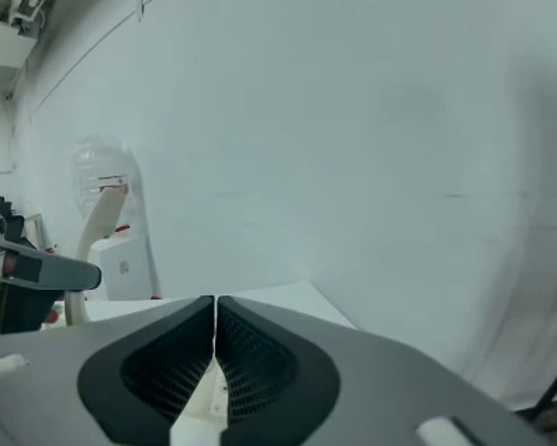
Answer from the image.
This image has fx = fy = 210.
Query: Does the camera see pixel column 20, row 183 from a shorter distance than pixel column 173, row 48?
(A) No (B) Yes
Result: A
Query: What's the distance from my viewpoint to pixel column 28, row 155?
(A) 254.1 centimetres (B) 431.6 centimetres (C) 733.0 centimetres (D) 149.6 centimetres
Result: D
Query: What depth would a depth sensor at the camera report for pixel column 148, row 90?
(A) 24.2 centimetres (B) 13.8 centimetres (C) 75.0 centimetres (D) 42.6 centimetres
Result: C
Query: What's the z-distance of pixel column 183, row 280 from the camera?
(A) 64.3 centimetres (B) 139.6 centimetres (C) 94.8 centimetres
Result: C
